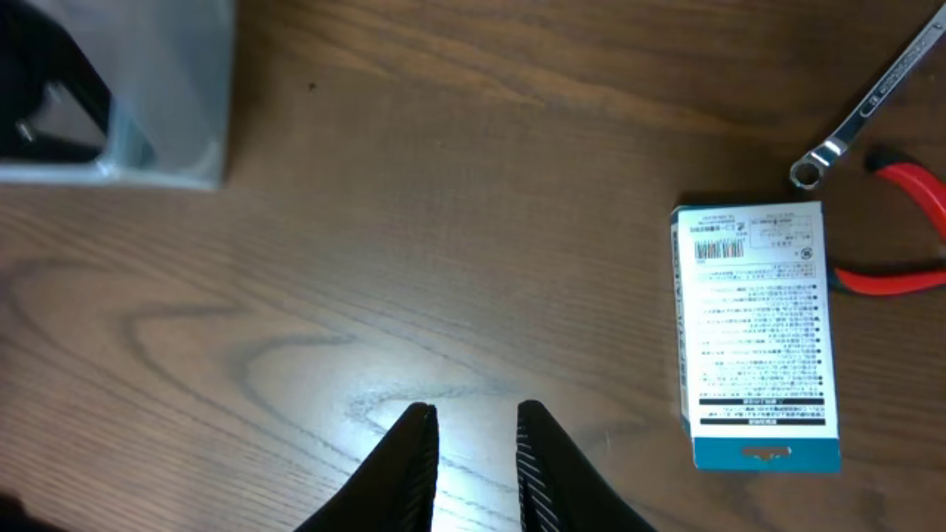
left or right from the gripper to the box at column 750, row 265: Right
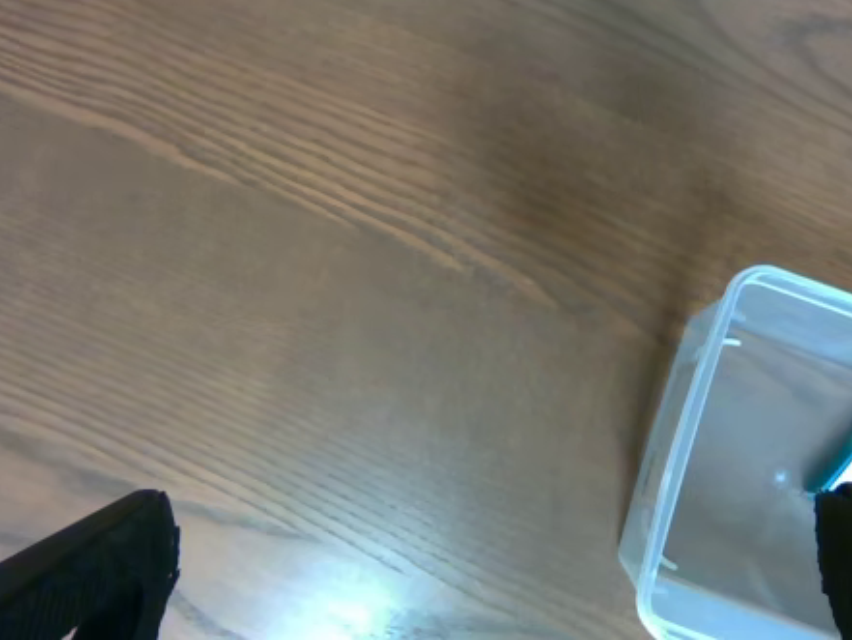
left or right from the gripper to the box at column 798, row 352: Right
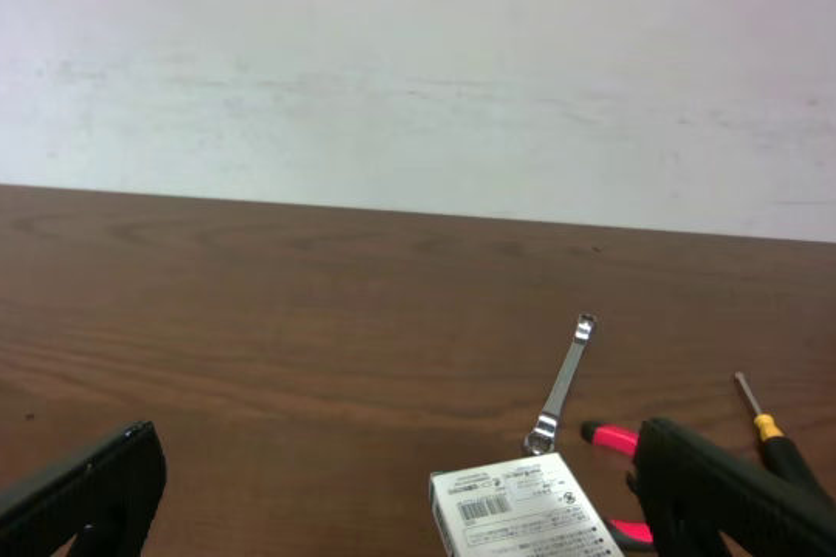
left or right from the gripper to the screwdriver: Right
